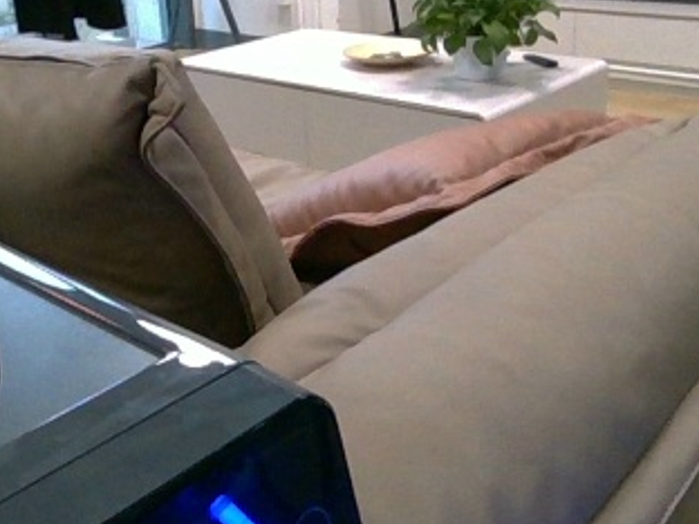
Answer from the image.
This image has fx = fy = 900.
Prompt: Please compute the straight-line distance between the beige sofa located at (556, 310) and the spot at (552, 133). Give it in cm.
Response: 59.7 centimetres.

Prompt: Please report the distance between the lens and the beige sofa located at (556, 310). Give it in cm.
Response: 66.4 centimetres.

Prompt: Which is closest to the camera between the spot at (207, 162) and the spot at (462, 234)?
Response: The spot at (207, 162).

